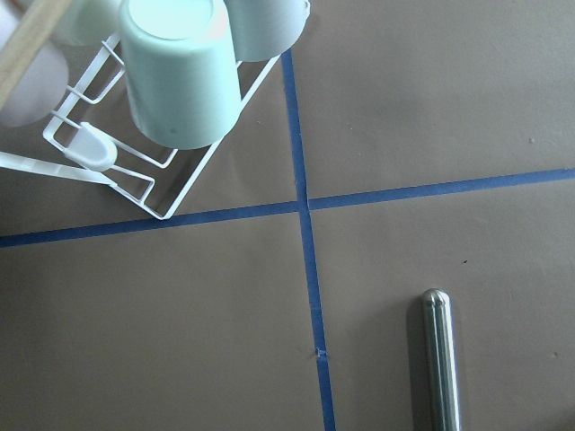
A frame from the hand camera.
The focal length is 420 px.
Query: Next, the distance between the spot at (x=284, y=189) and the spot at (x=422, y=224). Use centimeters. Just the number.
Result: 12.6
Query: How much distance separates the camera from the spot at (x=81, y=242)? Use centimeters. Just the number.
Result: 37.2
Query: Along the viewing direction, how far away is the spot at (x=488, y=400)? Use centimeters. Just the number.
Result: 36.8
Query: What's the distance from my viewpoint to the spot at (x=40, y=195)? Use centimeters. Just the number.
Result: 37.2
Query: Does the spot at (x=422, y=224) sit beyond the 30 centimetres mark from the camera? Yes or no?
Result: Yes.
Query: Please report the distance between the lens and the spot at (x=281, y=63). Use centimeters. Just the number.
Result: 36.8
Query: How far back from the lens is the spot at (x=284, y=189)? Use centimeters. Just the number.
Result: 36.9
